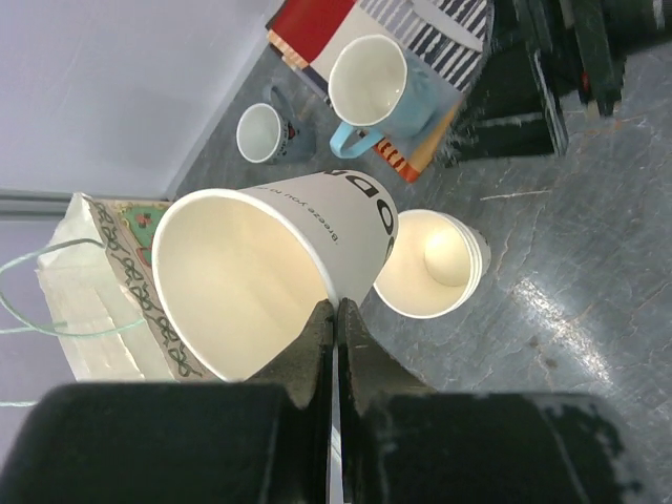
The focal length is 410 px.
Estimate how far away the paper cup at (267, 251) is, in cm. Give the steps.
True size ≈ 12.0 cm
Edge pixels: (169, 318), (374, 180)
Size in the image = √((374 - 169)² + (318 - 180)²) = 247 px
Distance = focal length · true size / size in the image = 410 · 12.0 / 247 = 19.9 cm
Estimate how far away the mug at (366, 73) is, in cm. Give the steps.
True size ≈ 9.4 cm
Edge pixels: (354, 40), (390, 136)
Size in the image = √((390 - 354)² + (136 - 40)²) = 103 px
Distance = focal length · true size / size in the image = 410 · 9.4 / 103 = 37.4 cm
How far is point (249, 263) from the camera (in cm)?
19.6
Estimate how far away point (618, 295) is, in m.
0.386
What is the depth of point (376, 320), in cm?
52.0
